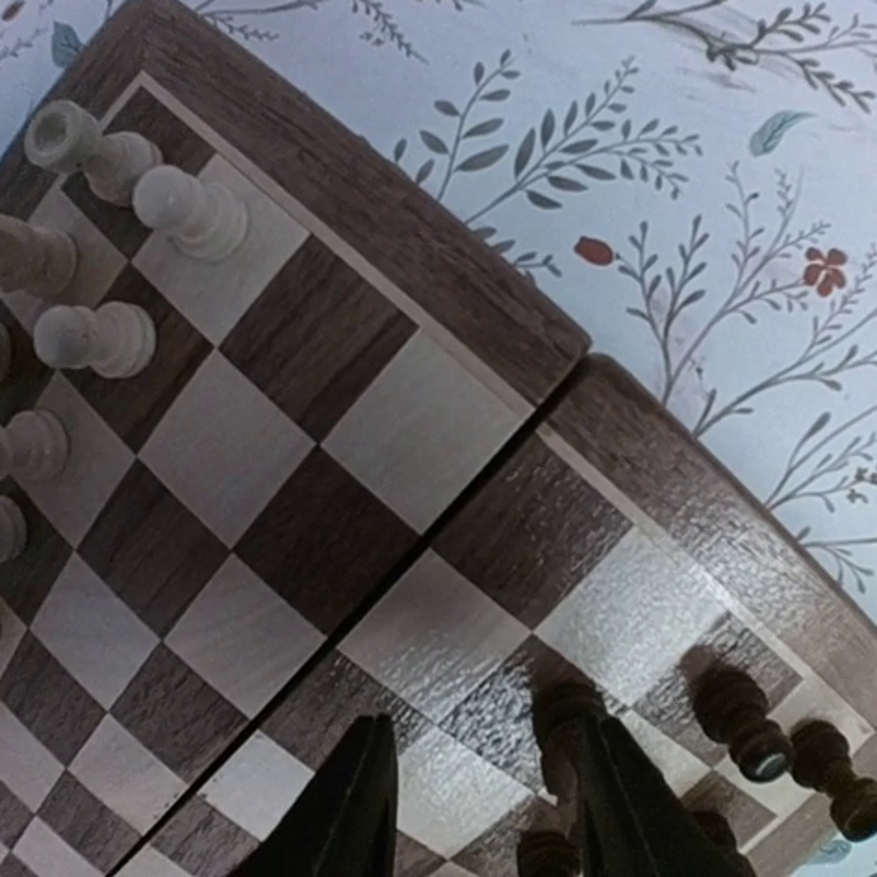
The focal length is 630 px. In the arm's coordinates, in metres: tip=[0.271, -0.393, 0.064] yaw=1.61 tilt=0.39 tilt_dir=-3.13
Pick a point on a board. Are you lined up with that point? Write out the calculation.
Board: pixel (369, 492)
Going straight down, the gripper lands at: (486, 661)
Error right in the picture ≈ -0.024 m
Error up in the picture ≈ 0.036 m
Picture right, in the arm's axes = (cos(yaw), sin(yaw)) = (cos(1.61), sin(1.61)) = (-0.039, 0.999)
Picture up, in the arm's axes = (-sin(yaw), cos(yaw)) = (-0.999, -0.039)
Move = error right · picture right + error up · picture up = -0.024 · (-0.039, 0.999) + 0.036 · (-0.999, -0.039) = (-0.035, -0.025) m
New position = tip + move = (0.271, -0.393) + (-0.035, -0.025) = (0.236, -0.418) m
Length of the move = √((-0.035)² + (-0.025)²) = 0.043 m
Lined up (within 0.02 m)? 0.043 ≥ 0.02, so no
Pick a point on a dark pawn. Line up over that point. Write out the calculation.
Dark pawn: pixel (859, 811)
Going straight down, the gripper lands at: (486, 661)
Error right in the picture ≈ 0.077 m
Error up in the picture ≈ -0.030 m
Picture right, in the arm's axes = (cos(yaw), sin(yaw)) = (cos(1.61), sin(1.61)) = (-0.039, 0.999)
Picture up, in the arm's axes = (-sin(yaw), cos(yaw)) = (-0.999, -0.039)
Move = error right · picture right + error up · picture up = 0.077 · (-0.039, 0.999) + (-0.030) · (-0.999, -0.039) = (0.027, 0.078) m
New position = tip + move = (0.271, -0.393) + (0.027, 0.078) = (0.298, -0.315) m
Length of the move = √(0.027² + 0.078²) = 0.083 m
Lined up before the move (within 0.02 m)? 0.083 ≥ 0.02, so no
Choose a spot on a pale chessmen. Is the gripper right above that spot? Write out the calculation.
Pale chessmen: pixel (197, 214)
Going straight down, the gripper lands at: (486, 661)
Error right in the picture ≈ -0.053 m
Error up in the picture ≈ 0.089 m
Picture right, in the arm's axes = (cos(yaw), sin(yaw)) = (cos(1.61), sin(1.61)) = (-0.039, 0.999)
Picture up, in the arm's axes = (-sin(yaw), cos(yaw)) = (-0.999, -0.039)
Move = error right · picture right + error up · picture up = -0.053 · (-0.039, 0.999) + 0.089 · (-0.999, -0.039) = (-0.087, -0.056) m
New position = tip + move = (0.271, -0.393) + (-0.087, -0.056) = (0.184, -0.449) m
Length of the move = √((-0.087)² + (-0.056)²) = 0.103 m
Lined up (within 0.02 m)? 0.103 ≥ 0.02, so no
